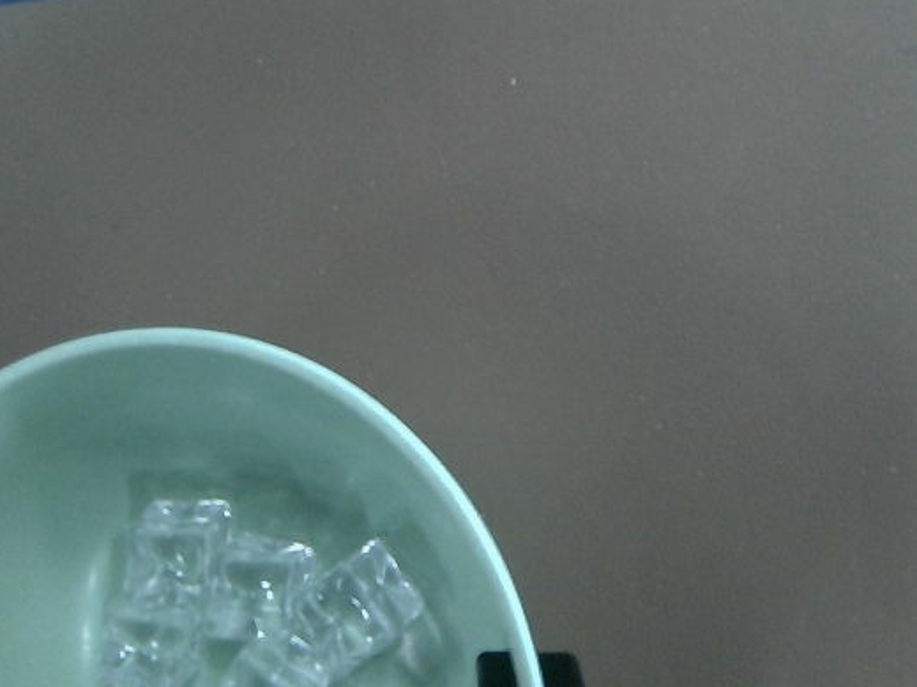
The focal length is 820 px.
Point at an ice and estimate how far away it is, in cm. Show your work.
Position in the image: (264, 571)
Edge pixels: (240, 640), (276, 539)
Span in pixels = √((276 - 240)² + (640 - 539)²) = 107 px
True span ≈ 2.3 cm
Depth = focal length · true span / span in pixels = 820 · 2.3 / 107 = 17.6 cm
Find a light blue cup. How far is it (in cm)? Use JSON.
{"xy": [16, 488], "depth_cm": 17.5}
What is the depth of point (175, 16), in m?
0.21
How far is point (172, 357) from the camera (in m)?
0.17
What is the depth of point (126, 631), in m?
0.18
